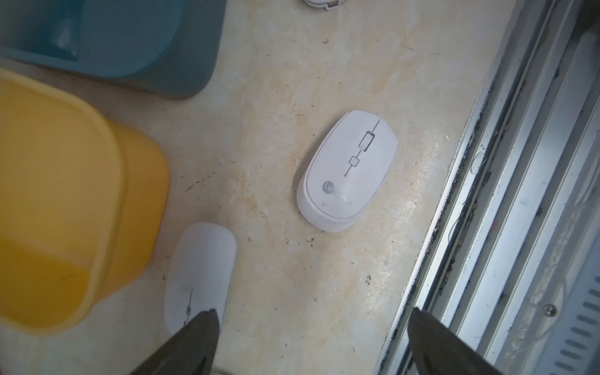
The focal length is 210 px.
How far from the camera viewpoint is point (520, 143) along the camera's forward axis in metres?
0.178

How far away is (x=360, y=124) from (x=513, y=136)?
0.435 ft

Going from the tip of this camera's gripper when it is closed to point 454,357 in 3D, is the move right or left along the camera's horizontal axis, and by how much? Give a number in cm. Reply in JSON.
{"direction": "right", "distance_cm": 4.6}

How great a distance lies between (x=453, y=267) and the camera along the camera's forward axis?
0.619ft

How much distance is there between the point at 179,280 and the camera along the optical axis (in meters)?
0.194

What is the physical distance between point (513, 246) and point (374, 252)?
0.385ft

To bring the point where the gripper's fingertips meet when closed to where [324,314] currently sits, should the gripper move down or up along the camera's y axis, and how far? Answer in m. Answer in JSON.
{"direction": "down", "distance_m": 0.052}

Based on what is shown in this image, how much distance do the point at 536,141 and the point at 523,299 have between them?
0.127 m

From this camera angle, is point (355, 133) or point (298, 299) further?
point (298, 299)

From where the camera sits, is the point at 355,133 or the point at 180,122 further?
the point at 180,122

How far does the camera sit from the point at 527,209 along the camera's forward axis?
0.585ft

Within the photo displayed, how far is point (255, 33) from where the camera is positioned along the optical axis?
0.185 meters

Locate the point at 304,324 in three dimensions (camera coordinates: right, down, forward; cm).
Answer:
(-0.2, 11.2, 19.7)

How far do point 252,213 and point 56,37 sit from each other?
23.3 cm

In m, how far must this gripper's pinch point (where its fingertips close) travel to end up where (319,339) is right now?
0.127

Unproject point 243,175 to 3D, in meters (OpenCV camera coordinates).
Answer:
(-0.058, -0.018, 0.193)

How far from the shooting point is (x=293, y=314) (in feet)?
0.648

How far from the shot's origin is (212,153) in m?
0.194

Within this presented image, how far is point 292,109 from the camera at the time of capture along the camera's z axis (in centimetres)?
18.8

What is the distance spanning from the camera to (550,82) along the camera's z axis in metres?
0.174

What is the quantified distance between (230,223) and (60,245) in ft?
0.541

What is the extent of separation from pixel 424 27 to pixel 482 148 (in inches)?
4.27

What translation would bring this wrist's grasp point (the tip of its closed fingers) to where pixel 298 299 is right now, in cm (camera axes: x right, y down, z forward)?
(-0.7, 3.9, 10.1)

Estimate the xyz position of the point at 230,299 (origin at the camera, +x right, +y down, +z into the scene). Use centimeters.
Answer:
(-7.2, 9.2, 20.0)
